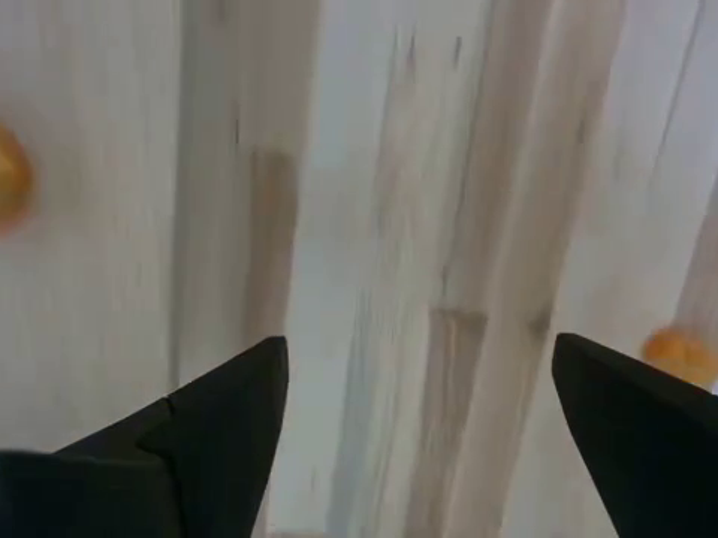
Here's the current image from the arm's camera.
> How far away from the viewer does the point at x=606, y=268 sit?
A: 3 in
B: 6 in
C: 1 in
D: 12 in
D
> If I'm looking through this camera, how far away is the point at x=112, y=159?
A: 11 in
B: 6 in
A
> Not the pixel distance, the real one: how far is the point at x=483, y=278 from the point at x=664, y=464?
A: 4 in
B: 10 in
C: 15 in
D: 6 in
B
